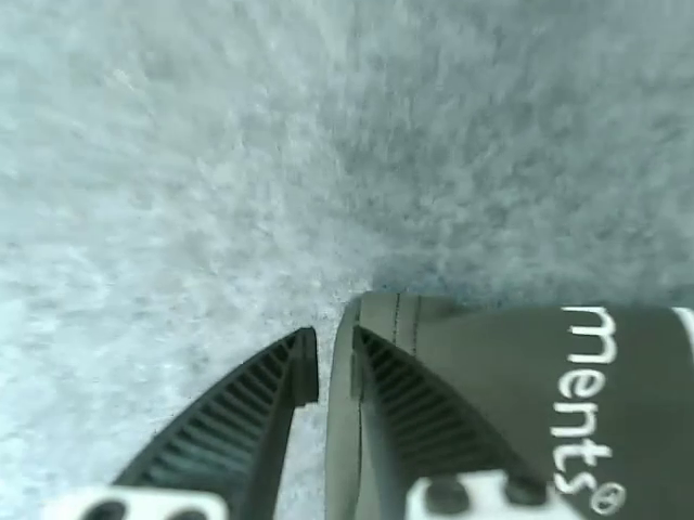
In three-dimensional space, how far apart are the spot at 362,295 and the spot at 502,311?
Around 4.6 centimetres

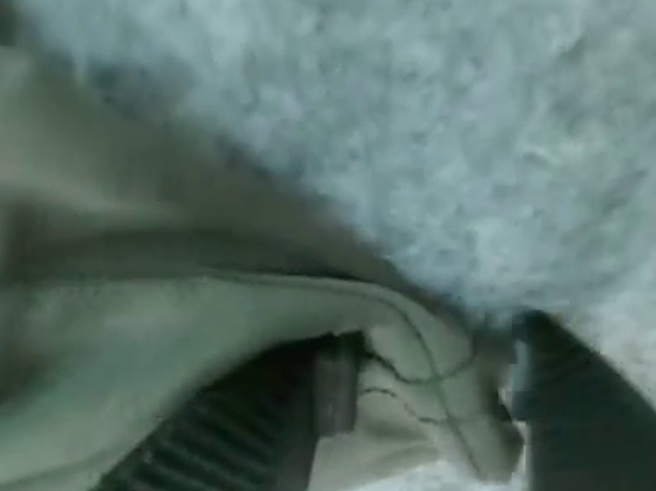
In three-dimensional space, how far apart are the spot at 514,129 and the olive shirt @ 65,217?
Around 5.7 centimetres

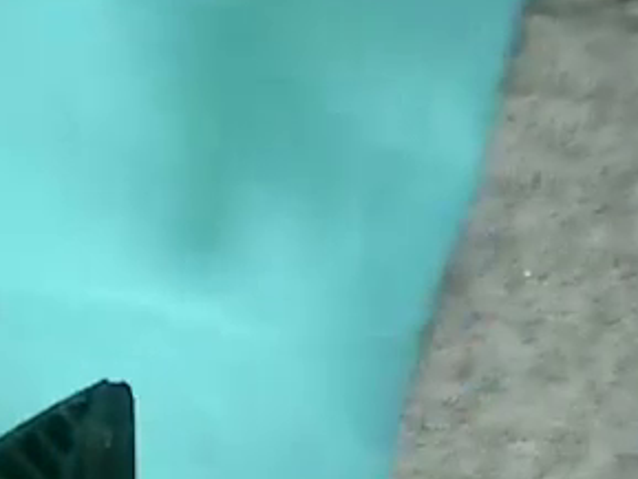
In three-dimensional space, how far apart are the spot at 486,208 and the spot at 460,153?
Around 1.2 centimetres

